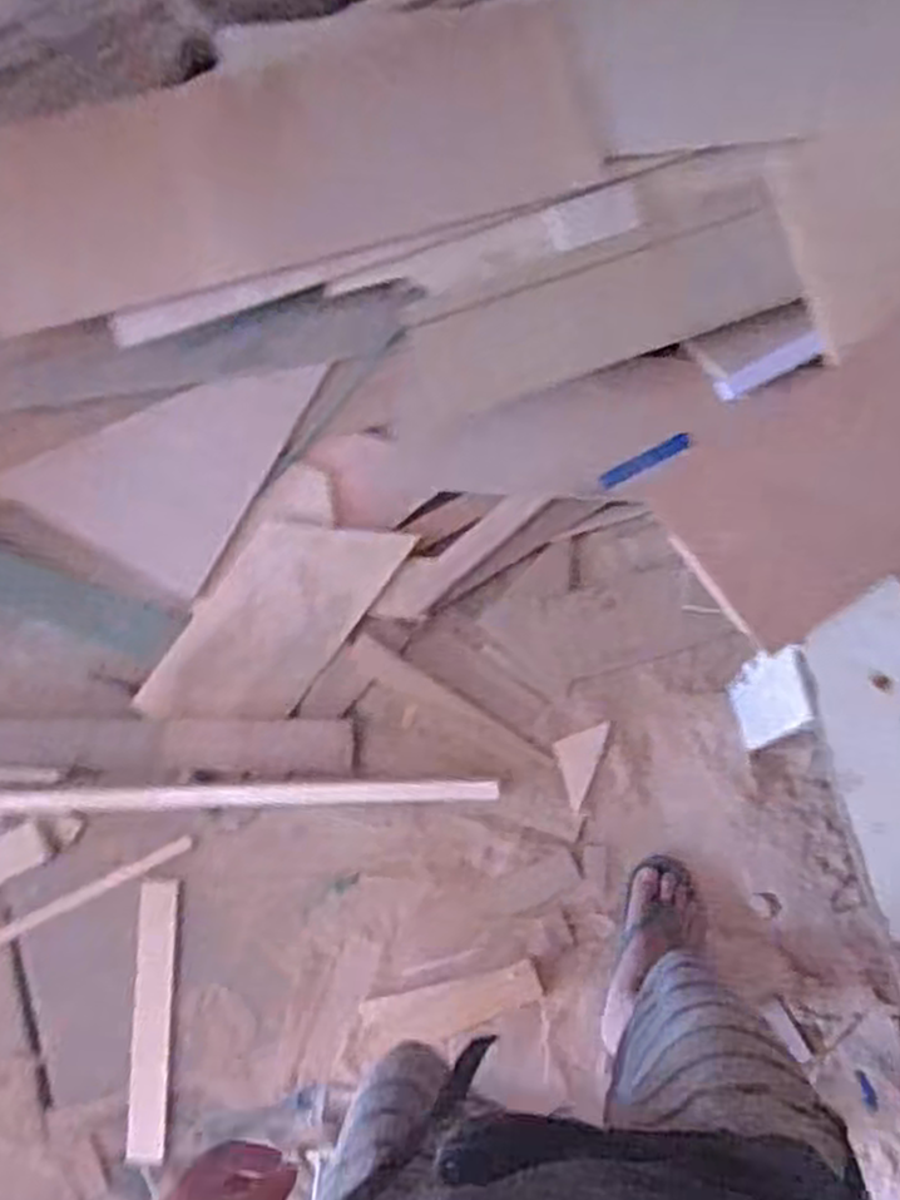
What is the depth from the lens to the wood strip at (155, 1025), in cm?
135.7
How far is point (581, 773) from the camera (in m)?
1.377
